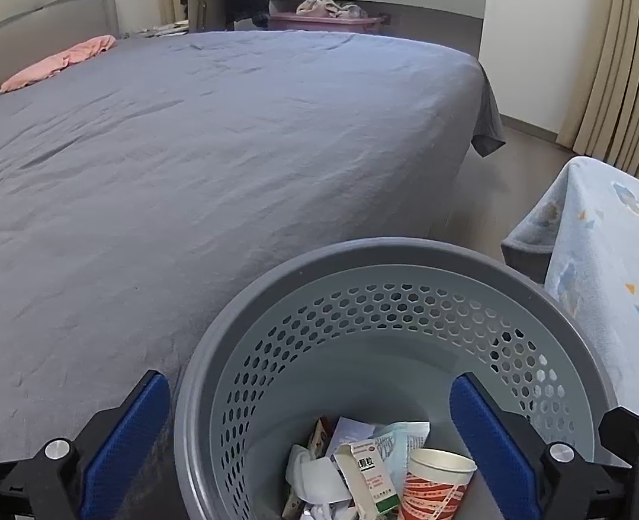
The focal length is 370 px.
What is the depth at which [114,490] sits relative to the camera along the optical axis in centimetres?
6.5

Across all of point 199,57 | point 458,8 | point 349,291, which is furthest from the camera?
point 458,8

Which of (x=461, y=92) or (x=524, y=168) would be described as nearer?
(x=461, y=92)

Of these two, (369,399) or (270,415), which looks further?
(369,399)

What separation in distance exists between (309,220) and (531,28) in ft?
6.176

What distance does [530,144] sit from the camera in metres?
1.644

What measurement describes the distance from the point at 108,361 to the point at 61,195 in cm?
22.6

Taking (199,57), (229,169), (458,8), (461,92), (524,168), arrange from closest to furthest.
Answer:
(229,169), (461,92), (199,57), (524,168), (458,8)

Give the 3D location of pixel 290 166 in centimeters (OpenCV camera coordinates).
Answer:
(-2.7, -8.7, 33.3)

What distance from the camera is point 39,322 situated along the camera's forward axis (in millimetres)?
187

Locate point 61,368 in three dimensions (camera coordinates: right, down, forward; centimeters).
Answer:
(-15.2, 6.3, 16.8)

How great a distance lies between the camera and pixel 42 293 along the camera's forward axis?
0.205 meters

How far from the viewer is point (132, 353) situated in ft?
0.618

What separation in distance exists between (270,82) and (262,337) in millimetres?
468

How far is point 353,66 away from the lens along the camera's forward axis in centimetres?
64.5

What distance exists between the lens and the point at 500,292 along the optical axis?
24.9 cm

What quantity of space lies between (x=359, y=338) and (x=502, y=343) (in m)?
0.124

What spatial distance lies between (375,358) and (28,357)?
0.947 feet

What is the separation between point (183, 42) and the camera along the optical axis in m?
1.101

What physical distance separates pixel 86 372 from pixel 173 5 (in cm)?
289.2

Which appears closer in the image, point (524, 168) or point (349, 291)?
point (349, 291)

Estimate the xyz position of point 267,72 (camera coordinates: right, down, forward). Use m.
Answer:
(-0.095, -0.349, 0.609)

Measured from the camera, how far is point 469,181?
51.86 inches
